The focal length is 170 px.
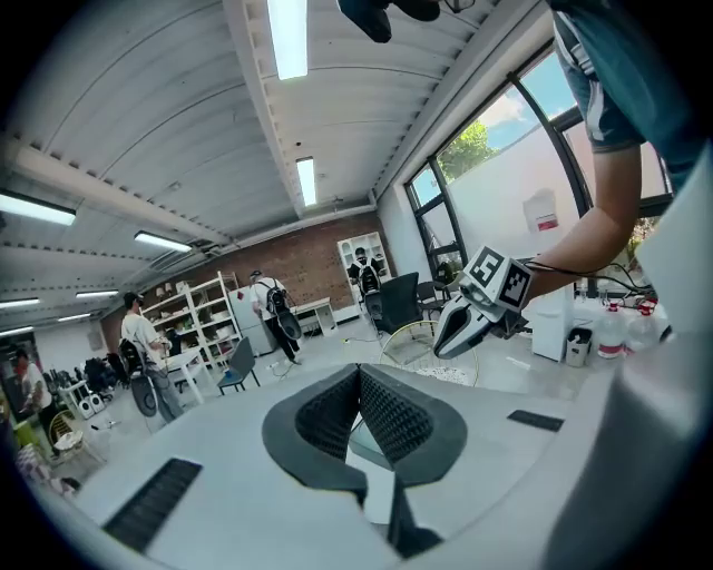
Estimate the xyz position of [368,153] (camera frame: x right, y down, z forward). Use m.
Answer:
(0.156, -2.248, 2.512)

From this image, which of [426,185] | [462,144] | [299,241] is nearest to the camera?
[462,144]

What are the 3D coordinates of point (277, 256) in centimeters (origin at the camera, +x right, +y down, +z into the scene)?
(-212.1, -65.1, 410.9)

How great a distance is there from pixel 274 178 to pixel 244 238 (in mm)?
2358

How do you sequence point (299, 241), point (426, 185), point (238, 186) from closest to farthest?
point (238, 186), point (426, 185), point (299, 241)

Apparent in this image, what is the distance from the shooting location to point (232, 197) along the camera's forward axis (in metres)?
2.37

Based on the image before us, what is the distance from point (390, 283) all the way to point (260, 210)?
3.29 meters

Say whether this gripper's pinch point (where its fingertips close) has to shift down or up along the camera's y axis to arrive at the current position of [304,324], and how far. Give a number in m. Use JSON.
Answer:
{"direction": "down", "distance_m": 1.042}

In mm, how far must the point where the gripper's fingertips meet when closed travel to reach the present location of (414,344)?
2573

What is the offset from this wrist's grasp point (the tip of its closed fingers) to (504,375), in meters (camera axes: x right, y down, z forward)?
(1.350, 0.834, 1.048)

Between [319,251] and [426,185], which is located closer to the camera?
[426,185]

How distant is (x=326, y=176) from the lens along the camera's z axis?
289.9cm

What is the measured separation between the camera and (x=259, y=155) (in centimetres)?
176.2

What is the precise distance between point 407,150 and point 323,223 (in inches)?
105.91

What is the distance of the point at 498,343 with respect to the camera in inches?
63.18

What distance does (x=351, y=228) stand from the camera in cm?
443.6

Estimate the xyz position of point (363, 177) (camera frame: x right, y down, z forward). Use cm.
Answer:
(9.9, -229.4, 335.4)

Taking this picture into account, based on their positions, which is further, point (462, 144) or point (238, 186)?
point (238, 186)

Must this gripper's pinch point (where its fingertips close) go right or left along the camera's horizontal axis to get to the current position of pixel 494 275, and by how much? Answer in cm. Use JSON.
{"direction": "right", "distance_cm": 17.7}

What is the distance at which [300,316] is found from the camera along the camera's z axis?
404.1 centimetres

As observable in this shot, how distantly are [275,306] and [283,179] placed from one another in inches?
78.96

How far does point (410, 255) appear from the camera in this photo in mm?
3884

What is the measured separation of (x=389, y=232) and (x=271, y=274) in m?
3.33

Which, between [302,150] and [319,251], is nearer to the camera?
[302,150]

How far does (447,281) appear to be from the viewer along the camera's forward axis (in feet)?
10.05

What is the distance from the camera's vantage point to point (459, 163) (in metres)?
2.06

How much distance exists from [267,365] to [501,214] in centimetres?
465.3
